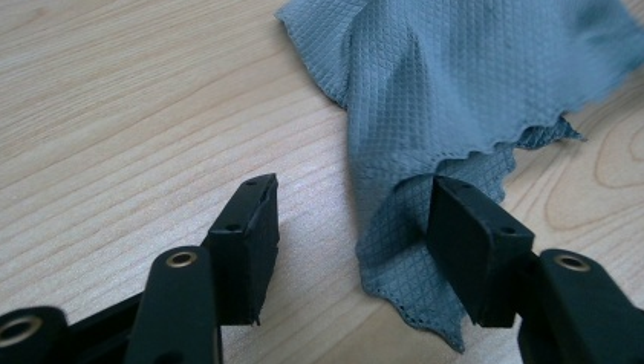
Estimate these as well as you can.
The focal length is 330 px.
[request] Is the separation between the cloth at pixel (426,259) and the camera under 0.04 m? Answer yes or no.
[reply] No.
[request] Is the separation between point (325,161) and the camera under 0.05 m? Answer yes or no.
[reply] No.
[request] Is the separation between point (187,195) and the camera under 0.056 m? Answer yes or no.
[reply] No.
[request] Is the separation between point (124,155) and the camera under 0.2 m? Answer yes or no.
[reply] Yes.
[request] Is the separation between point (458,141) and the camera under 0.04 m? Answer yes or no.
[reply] No.
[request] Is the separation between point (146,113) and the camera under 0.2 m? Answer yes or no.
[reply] Yes.
